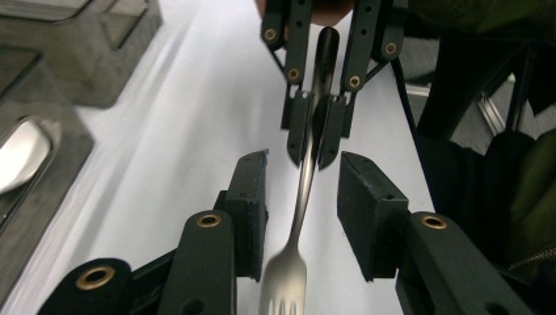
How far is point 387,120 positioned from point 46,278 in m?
0.275

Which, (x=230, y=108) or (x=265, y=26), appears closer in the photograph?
(x=265, y=26)

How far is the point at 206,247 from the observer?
0.201 feet

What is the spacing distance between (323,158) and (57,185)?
17.1 cm

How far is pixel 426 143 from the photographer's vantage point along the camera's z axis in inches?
13.86

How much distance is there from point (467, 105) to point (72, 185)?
0.489 m

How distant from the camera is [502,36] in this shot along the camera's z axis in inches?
12.62

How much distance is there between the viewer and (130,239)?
0.590 feet

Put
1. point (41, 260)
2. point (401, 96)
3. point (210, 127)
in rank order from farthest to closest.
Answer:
point (401, 96) → point (210, 127) → point (41, 260)

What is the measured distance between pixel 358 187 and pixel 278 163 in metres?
0.143

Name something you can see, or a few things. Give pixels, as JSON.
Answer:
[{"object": "fork", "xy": [298, 217]}]

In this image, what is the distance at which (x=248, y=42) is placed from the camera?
1.032 feet

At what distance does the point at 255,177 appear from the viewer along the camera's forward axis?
0.085 meters

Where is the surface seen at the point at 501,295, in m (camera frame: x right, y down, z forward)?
(0.038, 0.023, 0.048)

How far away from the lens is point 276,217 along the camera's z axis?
197mm

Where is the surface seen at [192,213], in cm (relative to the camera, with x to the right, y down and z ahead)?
(-5.9, 3.8, 19.4)

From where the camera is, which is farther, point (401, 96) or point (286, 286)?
point (401, 96)

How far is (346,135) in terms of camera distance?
0.505ft
